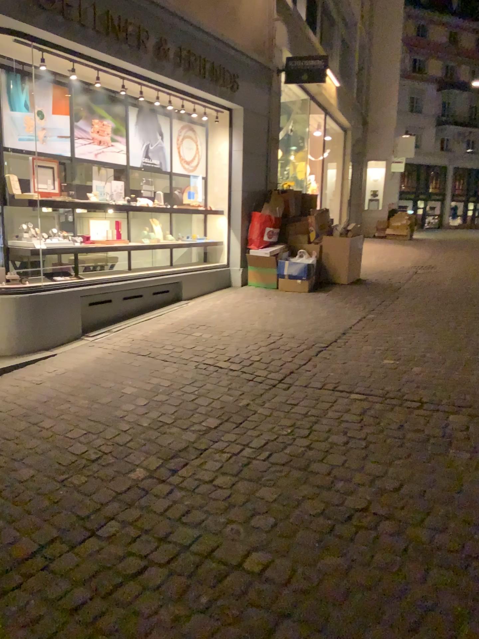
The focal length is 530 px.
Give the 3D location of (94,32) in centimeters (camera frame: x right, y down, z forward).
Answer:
(-118, -230, 433)

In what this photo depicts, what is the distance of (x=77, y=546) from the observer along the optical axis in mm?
2102

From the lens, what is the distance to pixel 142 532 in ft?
7.09

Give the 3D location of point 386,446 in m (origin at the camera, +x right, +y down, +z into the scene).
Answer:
(0.75, 0.68, 2.66)

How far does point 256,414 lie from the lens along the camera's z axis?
319cm

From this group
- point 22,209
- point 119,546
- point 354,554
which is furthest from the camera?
point 22,209

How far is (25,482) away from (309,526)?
1.38m

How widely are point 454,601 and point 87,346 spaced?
3.46m

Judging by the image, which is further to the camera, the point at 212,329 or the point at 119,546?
the point at 212,329

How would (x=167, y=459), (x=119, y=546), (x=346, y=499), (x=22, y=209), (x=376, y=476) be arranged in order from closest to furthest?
(x=119, y=546) < (x=346, y=499) < (x=376, y=476) < (x=167, y=459) < (x=22, y=209)

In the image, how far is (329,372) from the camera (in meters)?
3.81

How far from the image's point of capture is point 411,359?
394 cm

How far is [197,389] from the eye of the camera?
3594mm

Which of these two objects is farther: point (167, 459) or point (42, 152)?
point (42, 152)

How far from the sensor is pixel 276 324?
4.99 metres

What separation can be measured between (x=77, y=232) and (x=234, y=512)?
3461mm

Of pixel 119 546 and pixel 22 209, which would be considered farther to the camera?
pixel 22 209

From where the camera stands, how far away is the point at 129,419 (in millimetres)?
3168

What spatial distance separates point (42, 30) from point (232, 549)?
3813 millimetres

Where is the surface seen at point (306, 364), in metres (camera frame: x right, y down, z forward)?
(0.52, 0.39, 3.99)

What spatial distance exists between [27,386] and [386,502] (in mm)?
2533

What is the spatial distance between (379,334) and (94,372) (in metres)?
2.41

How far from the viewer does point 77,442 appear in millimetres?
2904
